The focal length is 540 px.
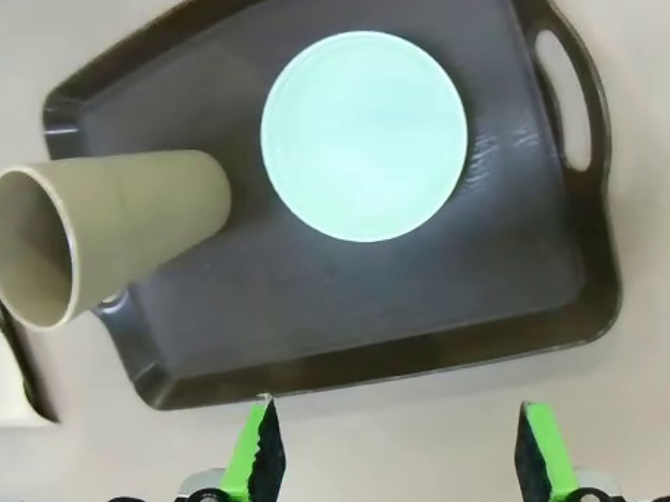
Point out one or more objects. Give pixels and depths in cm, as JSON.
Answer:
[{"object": "bowl", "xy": [363, 137], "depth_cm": 32.9}, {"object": "tray", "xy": [503, 307], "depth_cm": 33.1}, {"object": "cup", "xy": [99, 234], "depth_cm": 25.8}]

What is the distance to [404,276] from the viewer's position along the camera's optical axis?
0.355m

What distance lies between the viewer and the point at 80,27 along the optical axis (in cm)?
39.6

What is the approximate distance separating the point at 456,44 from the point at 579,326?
191 millimetres

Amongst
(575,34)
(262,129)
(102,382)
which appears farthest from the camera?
(102,382)

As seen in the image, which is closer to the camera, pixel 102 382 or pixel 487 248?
pixel 487 248

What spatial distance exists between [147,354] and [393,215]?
11.04 inches

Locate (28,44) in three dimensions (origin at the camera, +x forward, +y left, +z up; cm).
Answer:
(42.6, 29.3, 19.8)

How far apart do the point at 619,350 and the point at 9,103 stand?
570 millimetres

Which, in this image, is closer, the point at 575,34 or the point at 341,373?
the point at 575,34

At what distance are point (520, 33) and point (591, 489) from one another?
10.42 inches

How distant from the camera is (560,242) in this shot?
0.307 metres

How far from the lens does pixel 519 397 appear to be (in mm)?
343

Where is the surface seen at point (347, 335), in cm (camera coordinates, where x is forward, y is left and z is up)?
(38.6, -0.9, -6.1)

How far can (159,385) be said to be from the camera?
0.476 metres

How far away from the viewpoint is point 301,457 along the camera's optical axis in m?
0.441

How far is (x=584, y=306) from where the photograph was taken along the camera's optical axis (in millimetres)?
308

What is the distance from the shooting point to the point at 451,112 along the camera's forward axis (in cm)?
30.6
